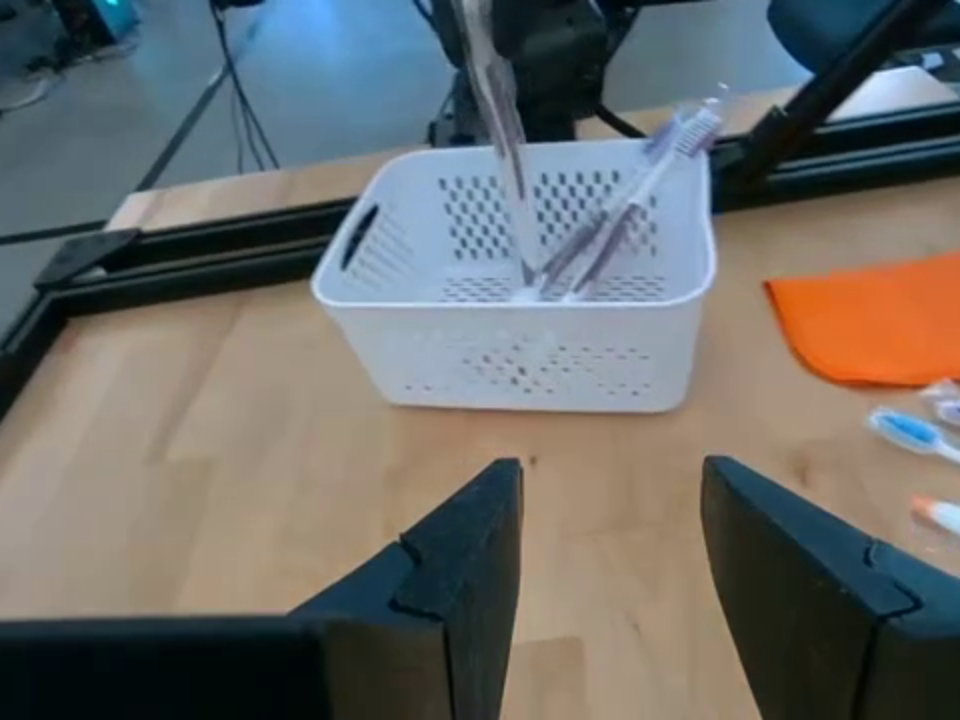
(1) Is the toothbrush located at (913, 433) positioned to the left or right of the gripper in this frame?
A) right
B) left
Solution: A
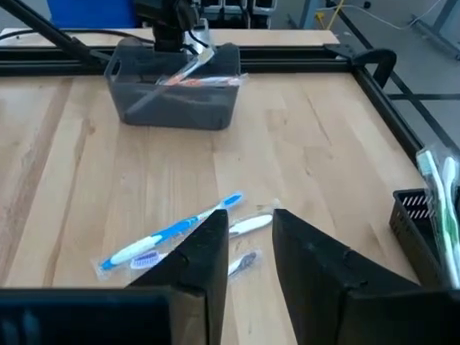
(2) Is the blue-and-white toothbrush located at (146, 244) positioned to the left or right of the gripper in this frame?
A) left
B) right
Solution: A
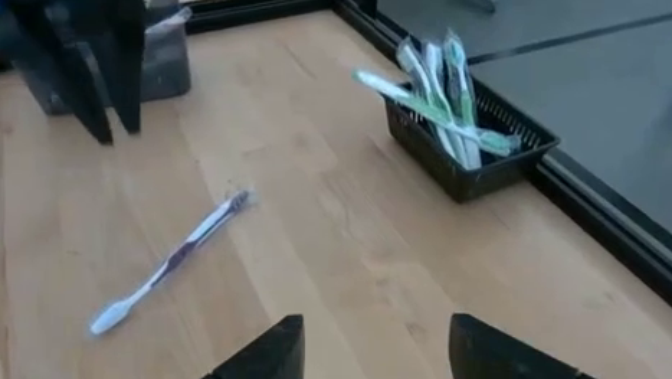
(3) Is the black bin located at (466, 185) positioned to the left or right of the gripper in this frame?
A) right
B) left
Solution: A
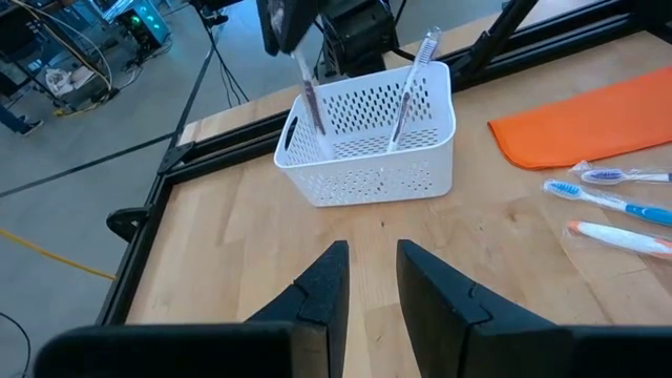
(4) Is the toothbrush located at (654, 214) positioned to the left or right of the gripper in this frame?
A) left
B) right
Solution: B
